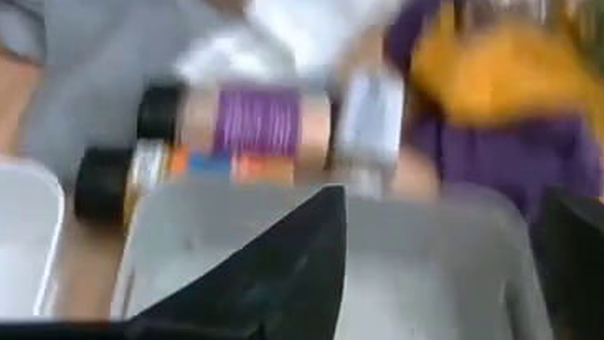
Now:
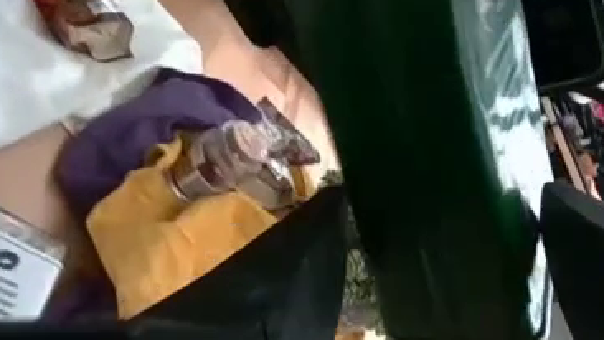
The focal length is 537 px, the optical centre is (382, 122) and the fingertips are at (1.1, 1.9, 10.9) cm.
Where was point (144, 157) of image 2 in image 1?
[431, 26]
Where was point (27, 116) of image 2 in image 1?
[358, 23]
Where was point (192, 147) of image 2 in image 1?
[463, 8]
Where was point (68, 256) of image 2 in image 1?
[404, 94]
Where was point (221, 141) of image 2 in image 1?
out of view
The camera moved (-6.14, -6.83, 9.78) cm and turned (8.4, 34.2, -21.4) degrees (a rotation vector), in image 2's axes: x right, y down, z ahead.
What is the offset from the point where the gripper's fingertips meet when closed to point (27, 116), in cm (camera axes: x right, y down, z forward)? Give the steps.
In image 1: (358, 23)
Lens distortion: small
With the camera's turn undone = (358, 23) rotated by (-8.4, -34.2, 21.4) degrees = (29, 20)
Shift in y = 20 - 116 = -96 px
Pixels from centre = 20 - 122 = -102 px
Depth = (focal length × move down - pixels from centre × move ahead) / shift = (537 × (-6.83) - (-102) × 9.78) / (-96) = (-3667.71 - (-997.56)) / (-96) = -2670.15 / (-96) = 27.8 cm
Right of the camera ≈ -18.6 cm
Down from the camera ≈ -0.3 cm
From the fingertips = (right, down, depth) - fingertips = (-18.6, -0.3, 27.8) - (1.1, 1.9, 10.9) = (-19.7, -2.2, 16.9) cm
If I closed now, would that point be between the fingertips? no
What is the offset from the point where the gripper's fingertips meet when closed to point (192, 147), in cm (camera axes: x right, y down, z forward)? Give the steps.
In image 1: (463, 8)
Lens distortion: small
With the camera's turn undone = (463, 8) rotated by (-8.4, -34.2, 21.4) degrees = (159, 59)
Shift in y = 59 - 147 = -88 px
Pixels from centre = 59 - 122 = -63 px
Depth = (focal length × move down - pixels from centre × move ahead) / shift = (537 × (-6.83) - (-63) × 9.78) / (-88) = (-3667.71 - (-616.14)) / (-88) = -3051.57 / (-88) = 34.7 cm
Right of the camera = (x - centre x) × depth / focal length = (192 - 382) × 34.7 / 537 = -12.3 cm
Down from the camera = (y - centre y) × depth / focal length = (147 - 122) × 34.7 / 537 = 1.6 cm
From the fingertips = (right, down, depth) - fingertips = (-12.3, 1.6, 34.7) - (1.1, 1.9, 10.9) = (-13.4, -0.3, 23.8) cm
If I closed now, would that point be between the fingertips? no
